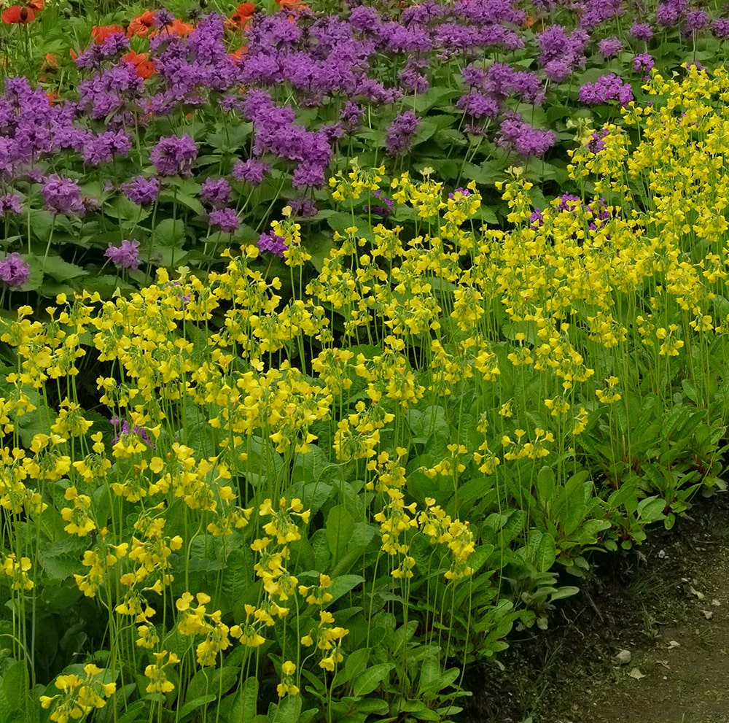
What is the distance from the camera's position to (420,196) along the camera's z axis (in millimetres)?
3701

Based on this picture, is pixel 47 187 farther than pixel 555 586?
Yes

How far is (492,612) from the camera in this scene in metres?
2.95

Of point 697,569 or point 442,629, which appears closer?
point 442,629

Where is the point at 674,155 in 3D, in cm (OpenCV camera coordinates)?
(152, -101, 571)

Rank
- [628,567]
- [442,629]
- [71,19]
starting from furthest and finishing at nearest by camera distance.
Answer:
1. [71,19]
2. [628,567]
3. [442,629]

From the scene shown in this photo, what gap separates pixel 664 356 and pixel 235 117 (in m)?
2.40

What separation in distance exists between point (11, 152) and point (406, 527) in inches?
97.4

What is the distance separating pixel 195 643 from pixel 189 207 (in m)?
2.47

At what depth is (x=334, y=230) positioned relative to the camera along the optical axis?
4961 mm

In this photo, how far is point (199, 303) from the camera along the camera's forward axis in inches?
118

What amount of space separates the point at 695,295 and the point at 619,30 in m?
3.90

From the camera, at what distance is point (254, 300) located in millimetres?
2914

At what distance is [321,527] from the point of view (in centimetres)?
317

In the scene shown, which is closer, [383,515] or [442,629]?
[383,515]

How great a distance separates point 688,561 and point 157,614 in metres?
1.73

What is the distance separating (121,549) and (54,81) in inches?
197

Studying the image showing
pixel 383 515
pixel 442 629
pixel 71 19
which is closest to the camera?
pixel 383 515

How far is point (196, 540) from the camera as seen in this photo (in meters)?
2.82

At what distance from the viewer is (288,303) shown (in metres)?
4.70

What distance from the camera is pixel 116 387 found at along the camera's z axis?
2650 millimetres

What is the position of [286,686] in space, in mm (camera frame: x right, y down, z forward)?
(-147, 607, 2176)

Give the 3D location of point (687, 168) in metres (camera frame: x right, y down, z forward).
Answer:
(1.25, -0.75, 4.51)
